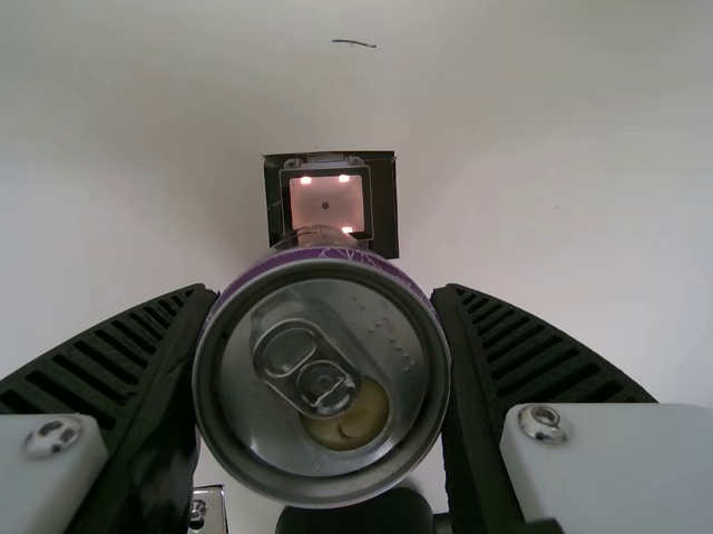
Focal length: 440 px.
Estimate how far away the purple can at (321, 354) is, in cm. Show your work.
Real span ≈ 5.9 cm
Edge pixels: (321, 243), (321, 507)
Apparent span = 507 − 243 = 264 px
Depth = focal length × real span ÷ apparent span = 440 × 5.9 ÷ 264 = 9.8 cm
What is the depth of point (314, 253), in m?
0.095
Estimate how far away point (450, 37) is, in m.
0.224
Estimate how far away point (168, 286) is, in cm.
22.9
